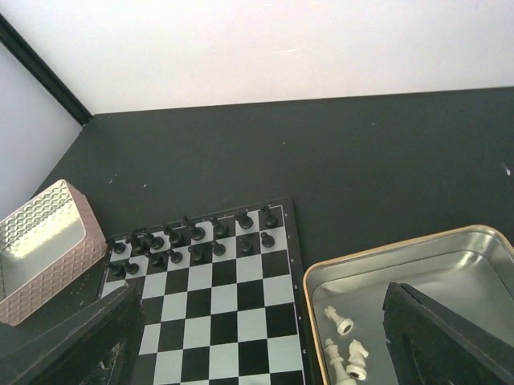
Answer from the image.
After going 10 inches forward, am I still short of the gold-rimmed tin at (434, 277)?
Answer:
no
how far left-right is the gold-rimmed tin at (434, 277) relative to the hand
Give it in inches. No need to be exact.
Answer:
right: 7 inches
